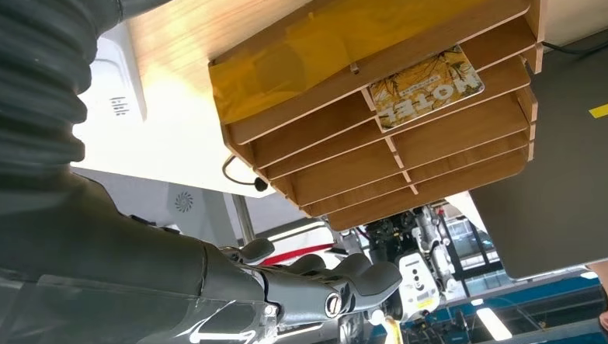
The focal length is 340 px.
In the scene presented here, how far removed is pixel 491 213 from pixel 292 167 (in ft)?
0.696

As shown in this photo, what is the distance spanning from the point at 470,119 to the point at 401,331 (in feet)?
7.333

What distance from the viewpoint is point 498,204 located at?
333 mm

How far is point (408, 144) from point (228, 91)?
15.4 cm

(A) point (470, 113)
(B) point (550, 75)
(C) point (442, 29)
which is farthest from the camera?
(B) point (550, 75)

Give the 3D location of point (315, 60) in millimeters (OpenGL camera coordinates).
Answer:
(8, 73, -220)

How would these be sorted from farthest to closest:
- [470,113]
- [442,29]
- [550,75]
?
[550,75] → [470,113] → [442,29]

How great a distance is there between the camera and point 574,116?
13.46 inches

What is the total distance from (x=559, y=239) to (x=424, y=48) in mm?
241

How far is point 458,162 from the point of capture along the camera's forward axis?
0.289m

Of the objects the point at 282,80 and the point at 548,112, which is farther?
the point at 548,112

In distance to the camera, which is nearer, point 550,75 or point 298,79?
point 298,79

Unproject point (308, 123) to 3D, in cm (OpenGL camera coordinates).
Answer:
(0.4, 3.7, -25.3)

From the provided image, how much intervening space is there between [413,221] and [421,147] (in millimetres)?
2206

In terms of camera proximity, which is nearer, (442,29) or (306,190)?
(442,29)

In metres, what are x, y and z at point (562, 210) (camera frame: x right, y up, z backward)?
(0.247, -0.036, -0.310)

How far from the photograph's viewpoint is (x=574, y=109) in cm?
34.5

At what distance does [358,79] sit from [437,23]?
0.054 metres

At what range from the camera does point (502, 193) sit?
0.335 m

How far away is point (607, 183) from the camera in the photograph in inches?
12.00

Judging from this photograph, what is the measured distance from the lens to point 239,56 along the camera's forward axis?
0.812 feet

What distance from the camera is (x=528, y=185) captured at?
1.082 ft

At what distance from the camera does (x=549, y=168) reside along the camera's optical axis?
32.9 centimetres
